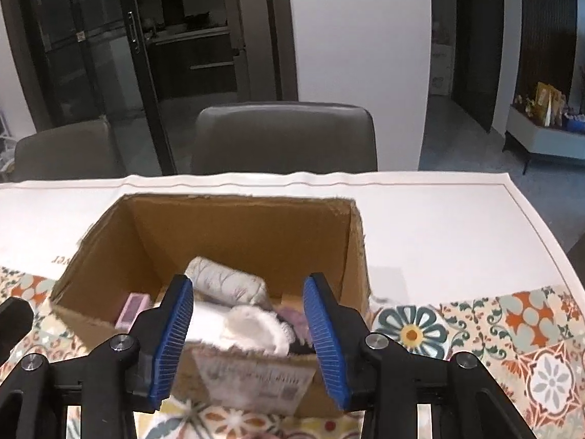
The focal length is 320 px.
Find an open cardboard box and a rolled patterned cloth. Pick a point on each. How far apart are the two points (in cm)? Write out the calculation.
Open cardboard box: pixel (242, 230), depth ≈ 29.6 cm
Rolled patterned cloth: pixel (227, 281), depth ≈ 27.6 cm
Gap in the image plane ≈ 4.6 cm
Depth gap = 29.6 - 27.6 = 2.0 cm
Straight-line distance = √(gap in the image plane² + depth gap²) = √(4.6² + 2.0²) = 5.0 cm
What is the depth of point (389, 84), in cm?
117.1
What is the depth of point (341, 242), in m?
0.280
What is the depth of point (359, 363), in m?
0.073
